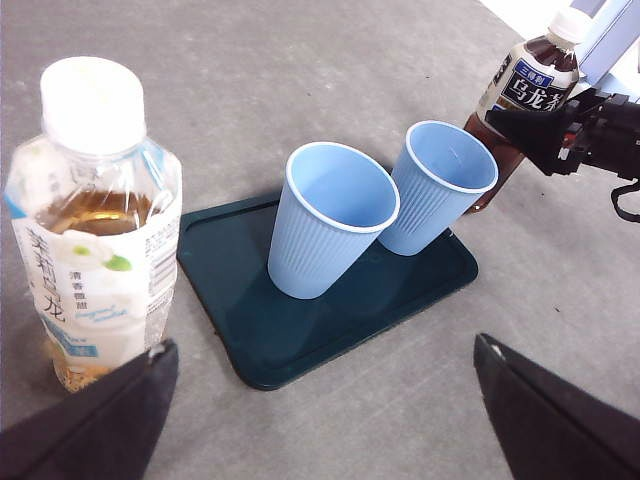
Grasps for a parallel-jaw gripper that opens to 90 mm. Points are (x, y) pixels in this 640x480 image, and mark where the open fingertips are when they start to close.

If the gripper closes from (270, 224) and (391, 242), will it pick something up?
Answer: Yes

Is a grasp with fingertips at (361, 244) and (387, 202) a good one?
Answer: No

